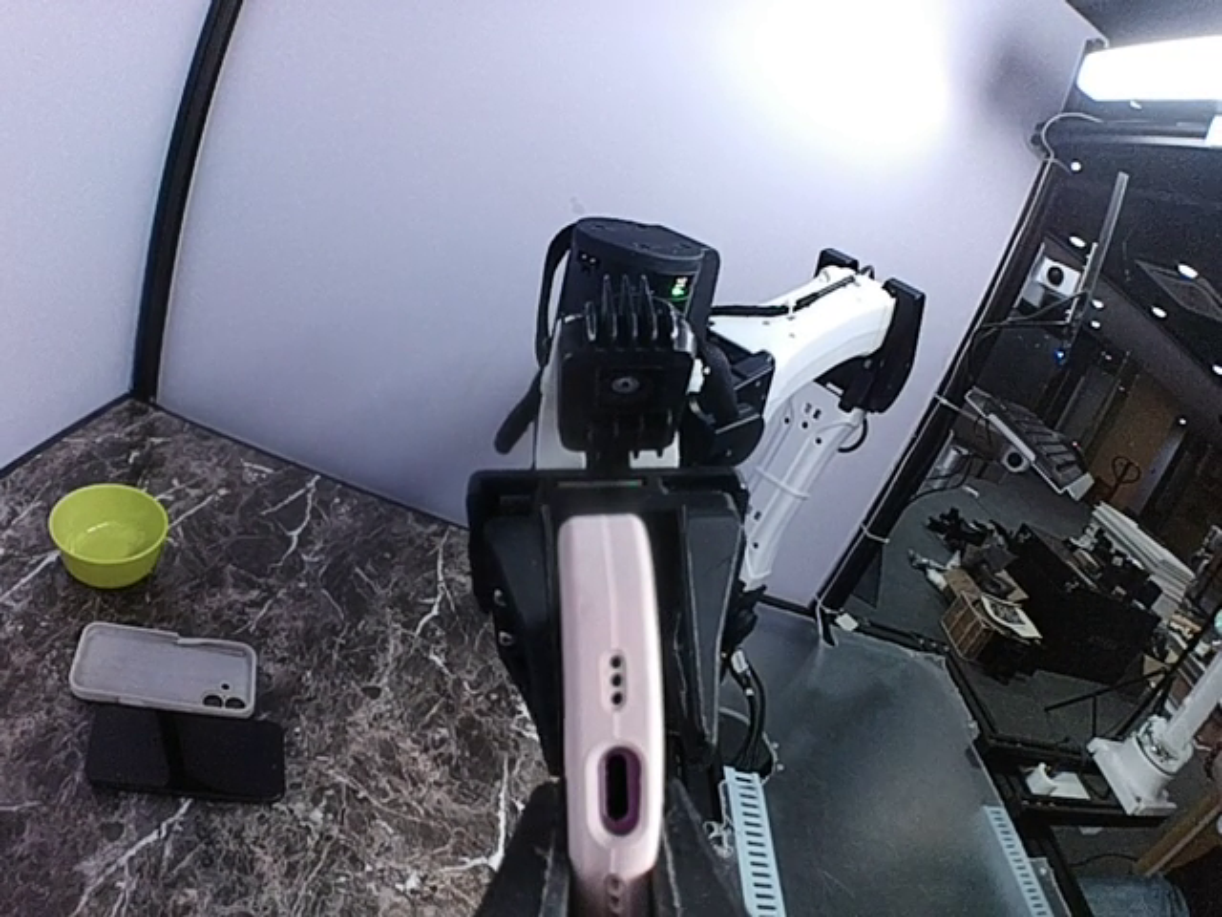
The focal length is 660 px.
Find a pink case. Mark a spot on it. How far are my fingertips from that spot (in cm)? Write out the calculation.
Where the fingertips would meet: pixel (611, 807), depth ≈ 9.2 cm
Pink case: pixel (608, 597), depth ≈ 8.3 cm
Forward = object depth − fingertip depth = 8.3 − 9.2 = -0.9 cm
Right of the fingertips ≈ -0.1 cm
Down from the fingertips ≈ -3.7 cm
Distance = √(forward² + right² + down²) = √((-0.9)² + (-0.1)² + (-3.7)²) = 3.8 cm
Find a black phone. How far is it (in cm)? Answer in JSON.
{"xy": [146, 749], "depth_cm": 35.1}
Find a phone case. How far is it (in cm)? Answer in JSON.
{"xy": [134, 667], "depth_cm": 40.3}
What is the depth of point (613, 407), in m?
0.189
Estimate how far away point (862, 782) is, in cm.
60.6
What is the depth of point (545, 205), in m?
0.685
